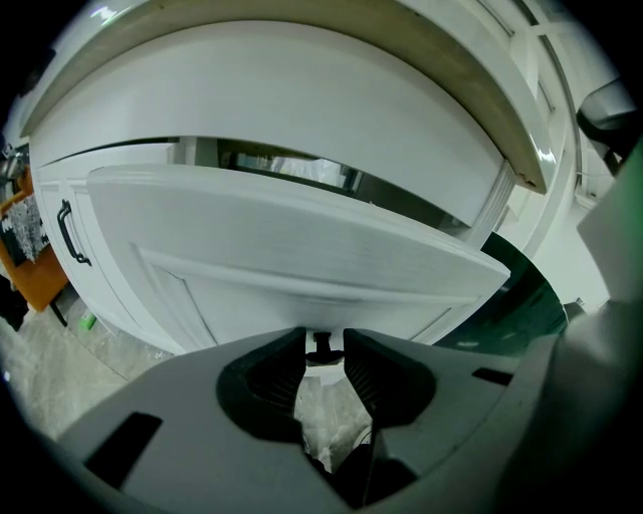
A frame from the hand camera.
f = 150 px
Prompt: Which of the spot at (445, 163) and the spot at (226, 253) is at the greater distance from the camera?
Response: The spot at (445, 163).

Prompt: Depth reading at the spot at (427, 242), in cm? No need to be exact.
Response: 7cm.

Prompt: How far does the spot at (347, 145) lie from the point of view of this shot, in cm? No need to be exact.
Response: 9cm.

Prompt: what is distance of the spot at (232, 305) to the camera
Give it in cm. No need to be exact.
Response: 8cm.

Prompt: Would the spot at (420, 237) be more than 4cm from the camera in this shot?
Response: Yes.

